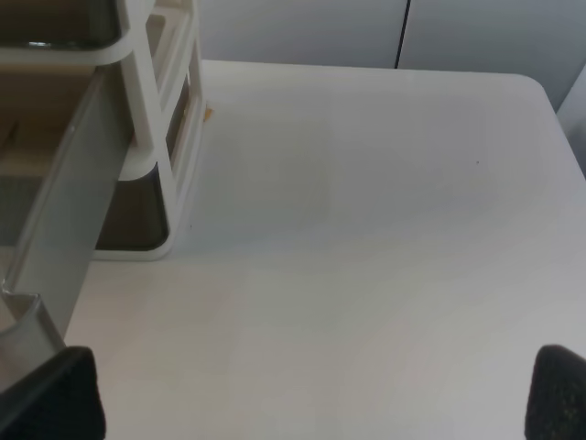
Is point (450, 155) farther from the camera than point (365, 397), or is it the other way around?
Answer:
point (450, 155)
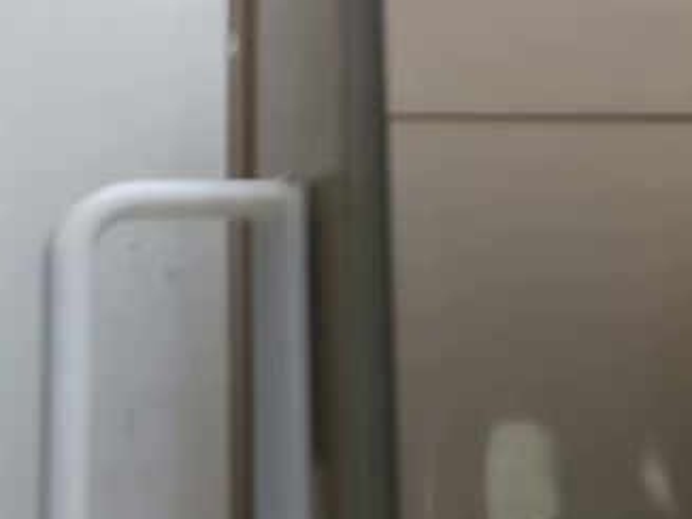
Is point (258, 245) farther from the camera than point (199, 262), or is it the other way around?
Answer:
point (199, 262)
